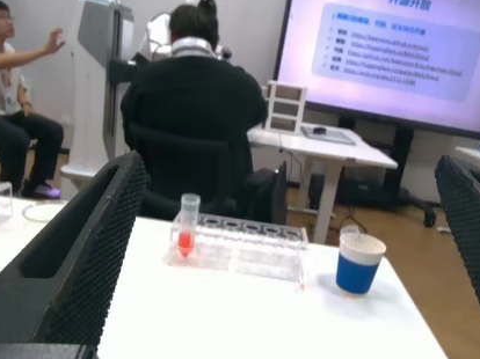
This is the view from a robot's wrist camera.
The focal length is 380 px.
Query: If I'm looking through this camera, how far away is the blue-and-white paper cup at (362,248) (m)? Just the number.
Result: 0.650
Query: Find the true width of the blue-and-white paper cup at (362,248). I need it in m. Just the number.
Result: 0.064
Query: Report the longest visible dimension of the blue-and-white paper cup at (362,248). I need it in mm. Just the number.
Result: 103
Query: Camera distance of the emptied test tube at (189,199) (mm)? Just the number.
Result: 644
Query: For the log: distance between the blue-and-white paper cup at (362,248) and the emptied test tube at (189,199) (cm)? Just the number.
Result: 30.9
